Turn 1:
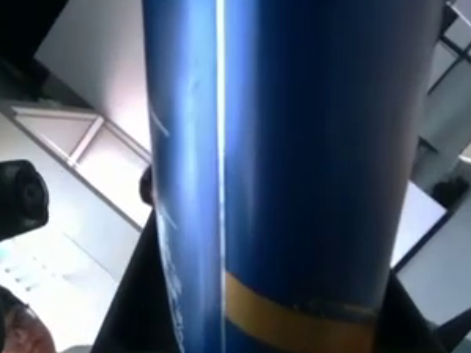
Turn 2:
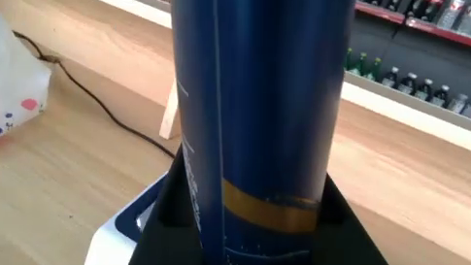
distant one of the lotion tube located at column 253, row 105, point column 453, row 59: point column 453, row 59
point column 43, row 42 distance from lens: 0.7m
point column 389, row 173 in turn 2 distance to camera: 0.5m
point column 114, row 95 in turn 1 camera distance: 4.0m
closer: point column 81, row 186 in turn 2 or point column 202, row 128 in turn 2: point column 202, row 128 in turn 2
